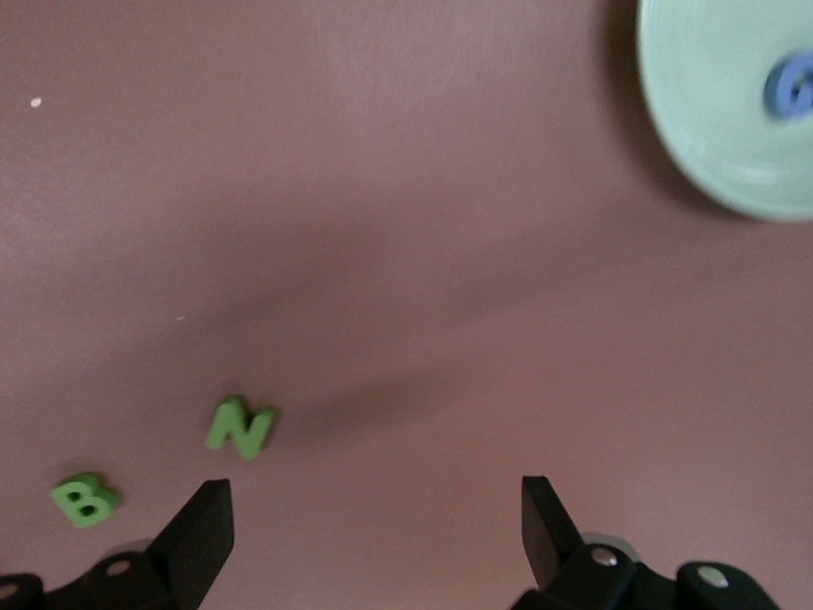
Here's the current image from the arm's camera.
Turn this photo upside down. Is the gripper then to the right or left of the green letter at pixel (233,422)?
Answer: left
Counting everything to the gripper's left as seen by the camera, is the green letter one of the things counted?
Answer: yes
